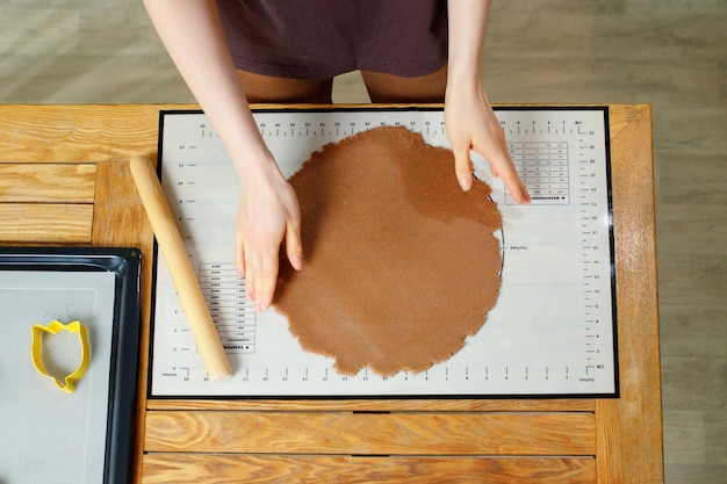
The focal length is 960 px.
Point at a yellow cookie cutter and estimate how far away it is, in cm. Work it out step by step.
Position in the image: (38, 352)
Endpoints: (50, 323), (74, 390)
Size in pixels = sqrt((74 - 50)^2 + (390 - 323)^2) = 71 px
Real size: about 9.3 cm
Distance = focal length * real size / size in pixels = 960 * 9.3 / 71 = 125.7 cm
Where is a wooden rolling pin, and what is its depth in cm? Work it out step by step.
Position in the image: (179, 268)
Endpoints: (137, 157), (223, 377)
Size in pixels = sqrt((223 - 137)^2 + (377 - 157)^2) = 236 px
Real size: about 30.3 cm
Distance = focal length * real size / size in pixels = 960 * 30.3 / 236 = 123.3 cm
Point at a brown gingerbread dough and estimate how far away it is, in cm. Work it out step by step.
Position in the image: (389, 254)
Endpoints: (382, 373), (396, 129)
Size in pixels = sqrt((396 - 382)^2 + (373 - 129)^2) = 244 px
Real size: about 31.7 cm
Distance = focal length * real size / size in pixels = 960 * 31.7 / 244 = 124.7 cm
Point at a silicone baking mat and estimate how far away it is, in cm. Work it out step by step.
Position in the image: (516, 330)
Endpoints: (157, 271), (610, 264)
Size in pixels = sqrt((610 - 157)^2 + (271 - 264)^2) = 453 px
Real size: about 59.2 cm
Distance = focal length * real size / size in pixels = 960 * 59.2 / 453 = 125.5 cm
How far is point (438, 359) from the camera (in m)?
1.231
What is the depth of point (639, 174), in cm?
127.2
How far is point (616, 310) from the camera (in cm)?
124.7
